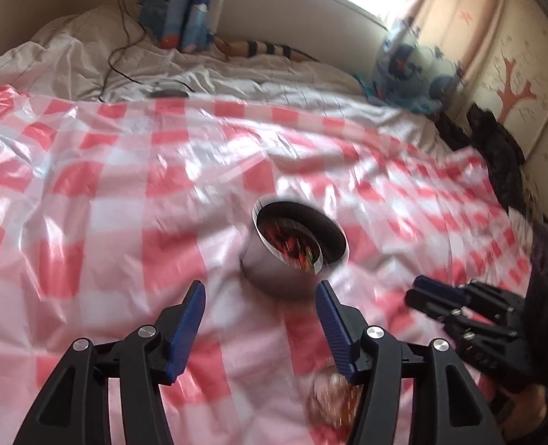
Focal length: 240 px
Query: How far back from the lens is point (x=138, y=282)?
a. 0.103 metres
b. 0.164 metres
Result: b
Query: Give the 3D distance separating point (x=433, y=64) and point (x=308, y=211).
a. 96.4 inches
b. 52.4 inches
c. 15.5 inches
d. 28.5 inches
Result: b
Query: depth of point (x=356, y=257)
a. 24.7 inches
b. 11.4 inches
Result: b
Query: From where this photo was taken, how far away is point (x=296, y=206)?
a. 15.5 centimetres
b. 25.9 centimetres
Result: b
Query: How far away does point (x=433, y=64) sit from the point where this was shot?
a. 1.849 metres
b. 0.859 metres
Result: b
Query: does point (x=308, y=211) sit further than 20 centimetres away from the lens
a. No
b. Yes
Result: b
